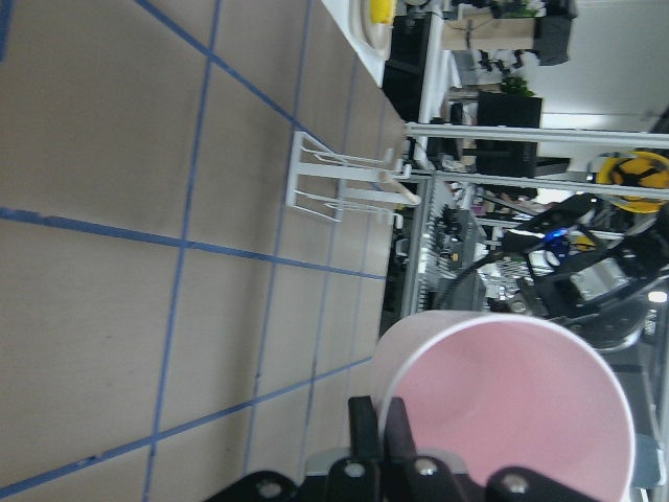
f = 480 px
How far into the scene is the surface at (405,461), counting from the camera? 0.116 meters
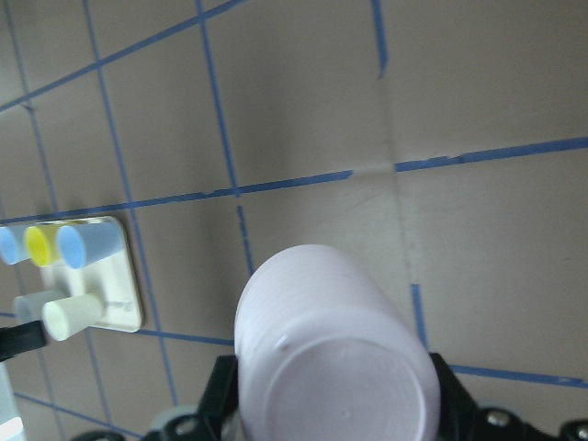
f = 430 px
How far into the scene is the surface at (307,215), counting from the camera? 0.558 meters
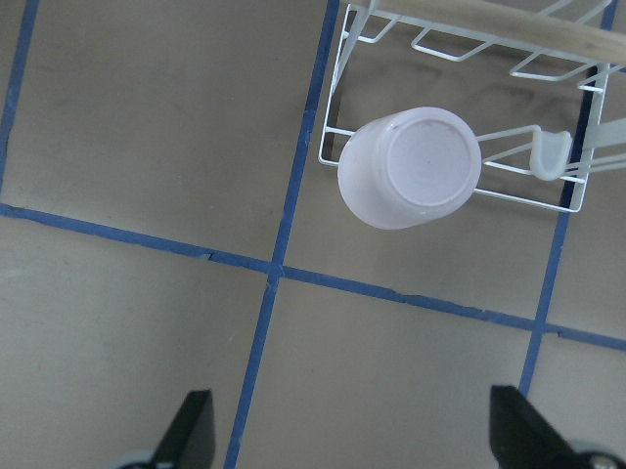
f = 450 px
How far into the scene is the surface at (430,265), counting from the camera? 0.394 meters
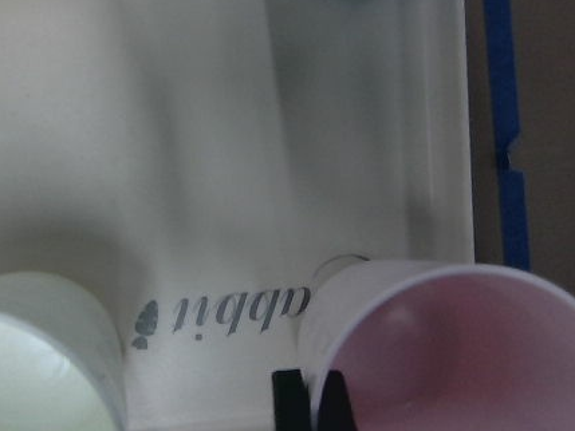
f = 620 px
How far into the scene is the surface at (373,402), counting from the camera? 0.205 meters
